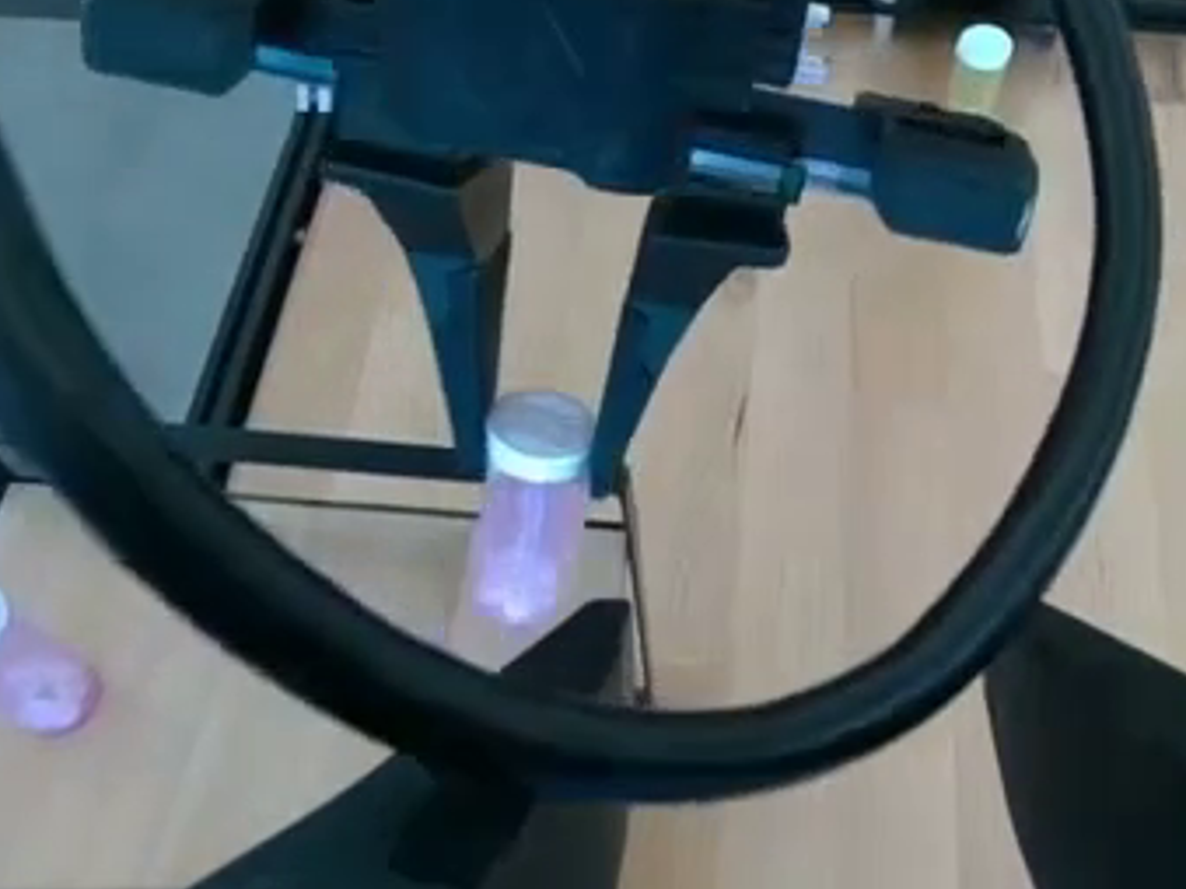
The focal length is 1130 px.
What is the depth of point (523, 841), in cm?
6.5
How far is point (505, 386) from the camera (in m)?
0.549
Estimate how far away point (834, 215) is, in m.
0.601
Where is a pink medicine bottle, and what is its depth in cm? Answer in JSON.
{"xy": [530, 516], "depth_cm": 27.3}
